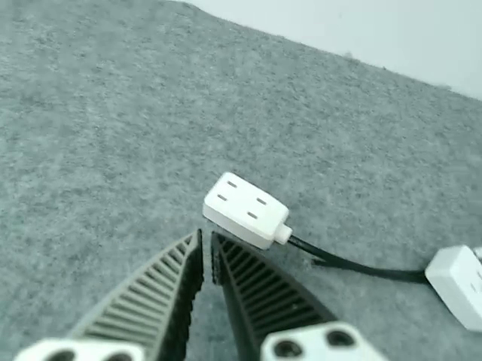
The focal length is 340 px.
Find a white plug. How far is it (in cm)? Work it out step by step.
Pixel: (251, 214)
Edge pixels: (211, 190), (289, 237)
Size in pixels = sqrt((289 - 211)^2 + (237 - 190)^2) = 91 px
Real size ≈ 5.7 cm
Depth = focal length * real size / size in pixels = 340 * 5.7 / 91 = 21.3 cm
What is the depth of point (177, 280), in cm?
9.8
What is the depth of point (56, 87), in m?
0.257
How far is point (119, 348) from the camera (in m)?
0.071
